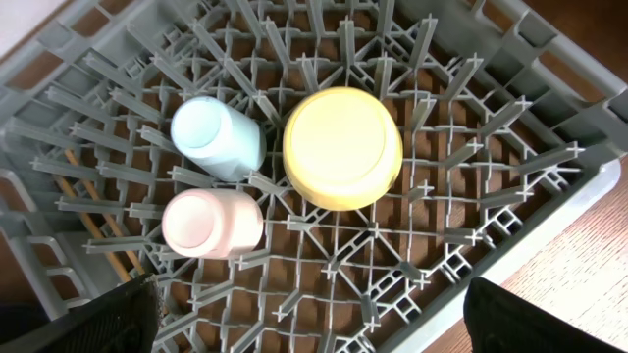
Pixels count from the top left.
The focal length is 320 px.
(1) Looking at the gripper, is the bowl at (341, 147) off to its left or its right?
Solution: right
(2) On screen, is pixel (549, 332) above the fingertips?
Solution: no
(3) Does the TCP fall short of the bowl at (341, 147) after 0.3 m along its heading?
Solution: no
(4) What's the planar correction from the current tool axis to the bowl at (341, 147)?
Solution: right: 0.025 m / down: 0.021 m
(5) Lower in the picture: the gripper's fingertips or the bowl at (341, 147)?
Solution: the gripper's fingertips
